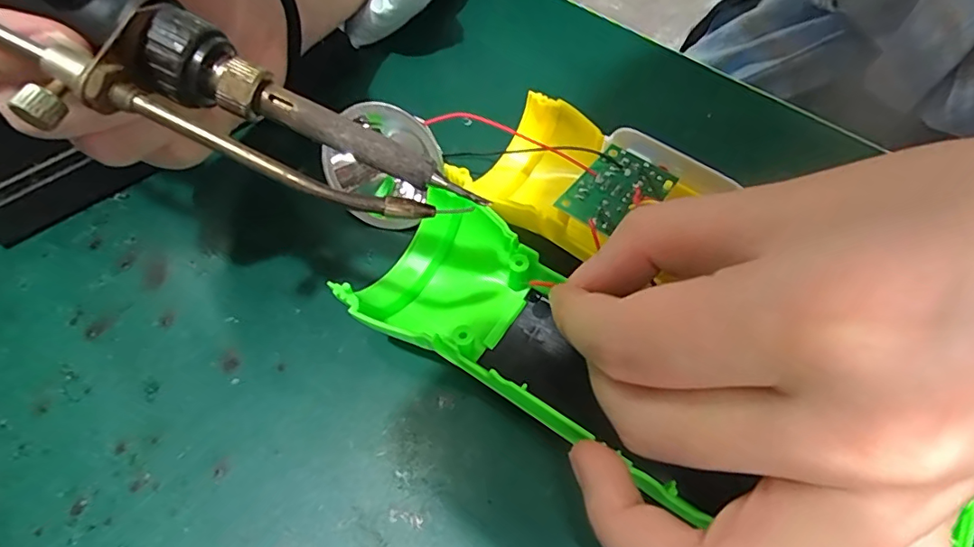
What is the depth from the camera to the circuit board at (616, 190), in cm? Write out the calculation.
Edges: (554, 204), (678, 179)
True size across the view ≈ 3.9 cm
Apparent size = √((678 - 554)² + (204 - 179)²) = 126 px
Focal length ≈ 530 px
Depth = focal length · true size / apparent size = 530 · 3.9 / 126 = 16.4 cm
